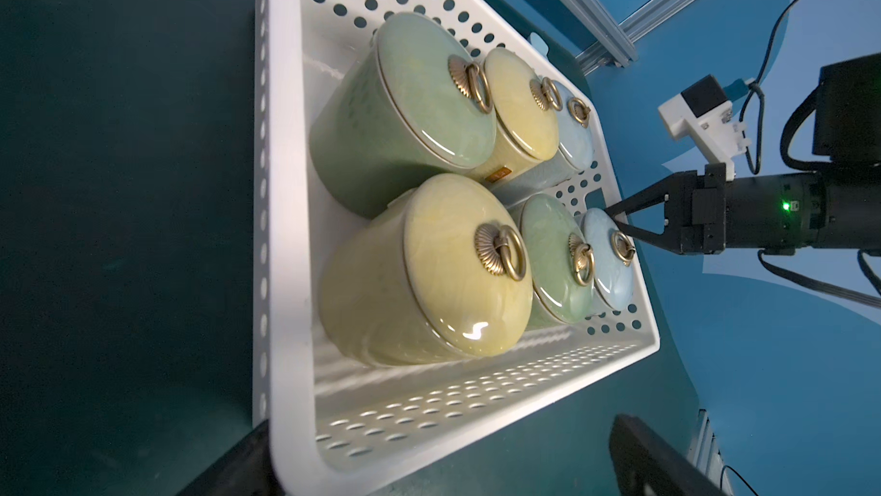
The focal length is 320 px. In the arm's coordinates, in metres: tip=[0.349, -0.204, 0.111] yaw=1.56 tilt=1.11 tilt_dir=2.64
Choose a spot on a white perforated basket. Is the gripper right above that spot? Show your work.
White perforated basket: at (361, 423)
Going straight down, the gripper lands at: (333, 415)
Gap right in the picture ~ 0.008 m
Gap up in the picture ~ -0.003 m
Picture right, in the arm's axes = (cos(yaw), sin(yaw)) = (cos(1.56), sin(1.56)) = (0.011, 1.000)
Picture up, in the arm's axes = (-sin(yaw), cos(yaw)) = (-1.000, 0.011)
Move = gap right * picture right + gap up * picture up = 0.008 * (0.011, 1.000) + (-0.003) * (-1.000, 0.011) = (0.003, 0.008) m
New position = tip + move = (0.349, -0.204) + (0.003, 0.008) = (0.352, -0.196) m
Distance to move = sqrt(0.003**2 + 0.008**2) = 0.009 m
Lined up (within 0.02 m)? 0.009 < 0.02, so yes
